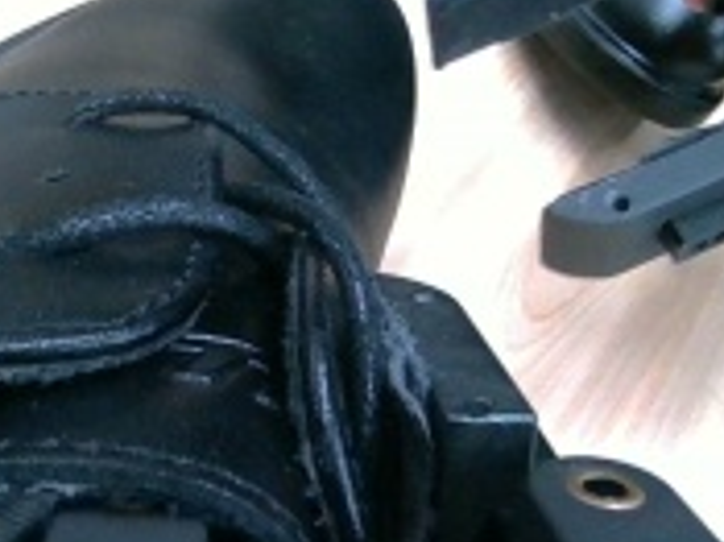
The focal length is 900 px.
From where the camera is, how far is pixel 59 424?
0.070 metres

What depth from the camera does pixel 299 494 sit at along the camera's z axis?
0.238 ft

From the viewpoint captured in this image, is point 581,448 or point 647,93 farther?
point 647,93

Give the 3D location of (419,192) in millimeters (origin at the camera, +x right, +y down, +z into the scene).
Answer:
(16, -22, 269)

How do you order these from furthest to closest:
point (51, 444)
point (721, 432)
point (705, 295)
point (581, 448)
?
1. point (705, 295)
2. point (721, 432)
3. point (581, 448)
4. point (51, 444)

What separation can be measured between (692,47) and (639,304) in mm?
81

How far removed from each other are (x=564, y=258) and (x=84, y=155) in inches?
3.64

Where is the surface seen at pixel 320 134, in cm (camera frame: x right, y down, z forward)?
(-0.6, -1.9, 12.9)

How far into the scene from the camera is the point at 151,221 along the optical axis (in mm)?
86

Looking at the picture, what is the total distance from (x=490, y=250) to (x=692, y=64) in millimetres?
90

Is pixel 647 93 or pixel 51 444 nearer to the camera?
pixel 51 444

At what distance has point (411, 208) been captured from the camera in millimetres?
264

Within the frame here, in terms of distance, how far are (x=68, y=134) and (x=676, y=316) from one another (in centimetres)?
24.0

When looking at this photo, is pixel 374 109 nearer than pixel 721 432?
Yes

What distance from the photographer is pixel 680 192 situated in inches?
6.17

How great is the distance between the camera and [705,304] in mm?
312

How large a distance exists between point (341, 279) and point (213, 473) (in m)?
0.024

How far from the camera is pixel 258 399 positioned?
0.078 meters

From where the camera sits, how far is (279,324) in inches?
3.32

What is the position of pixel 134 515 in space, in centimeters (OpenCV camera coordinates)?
(-1.8, 1.9, 6.7)

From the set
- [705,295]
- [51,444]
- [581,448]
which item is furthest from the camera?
[705,295]

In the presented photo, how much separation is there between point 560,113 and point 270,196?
0.803 feet

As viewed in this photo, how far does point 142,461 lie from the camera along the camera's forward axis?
0.068m
